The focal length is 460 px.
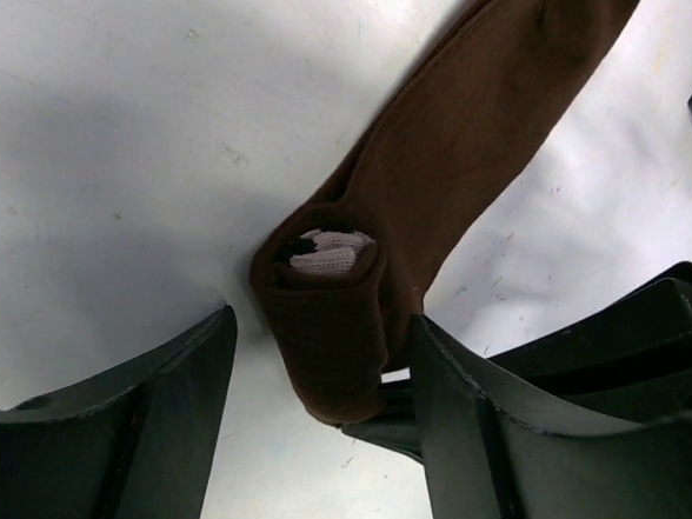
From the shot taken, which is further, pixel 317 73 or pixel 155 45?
pixel 317 73

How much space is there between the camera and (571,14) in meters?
0.182

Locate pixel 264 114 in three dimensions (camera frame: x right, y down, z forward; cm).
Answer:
(-2.3, -4.1, 13.0)

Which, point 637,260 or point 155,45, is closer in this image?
point 155,45

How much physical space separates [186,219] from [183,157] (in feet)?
0.058

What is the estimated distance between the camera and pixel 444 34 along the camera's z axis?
0.517ft

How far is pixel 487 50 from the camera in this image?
168 millimetres

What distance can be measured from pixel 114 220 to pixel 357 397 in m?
0.096

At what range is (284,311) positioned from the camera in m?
0.144

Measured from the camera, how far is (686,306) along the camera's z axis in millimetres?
135

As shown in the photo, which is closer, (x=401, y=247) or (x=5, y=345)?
(x=5, y=345)

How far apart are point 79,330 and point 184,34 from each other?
0.081 meters

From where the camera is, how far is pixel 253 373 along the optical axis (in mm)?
170

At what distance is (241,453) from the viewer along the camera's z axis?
0.184m

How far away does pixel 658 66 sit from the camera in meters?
0.263

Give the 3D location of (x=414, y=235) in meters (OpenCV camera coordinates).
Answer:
(0.028, -0.009, 0.186)

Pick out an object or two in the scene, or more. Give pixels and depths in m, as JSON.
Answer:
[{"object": "short roll", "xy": [324, 323], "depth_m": 0.145}]

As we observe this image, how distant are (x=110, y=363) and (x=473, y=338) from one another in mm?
196
